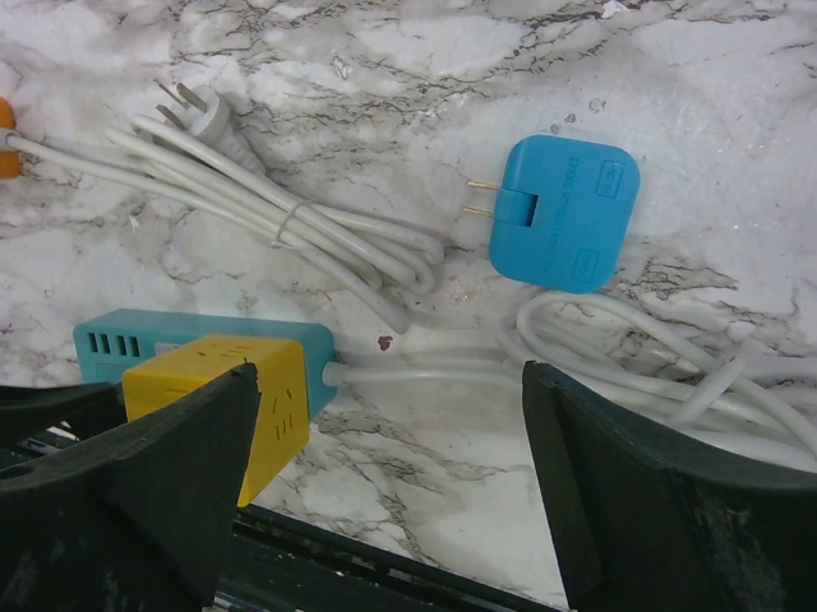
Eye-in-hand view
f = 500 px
[INFO] the blue adapter seen at column 566, row 196 real width: 2 in
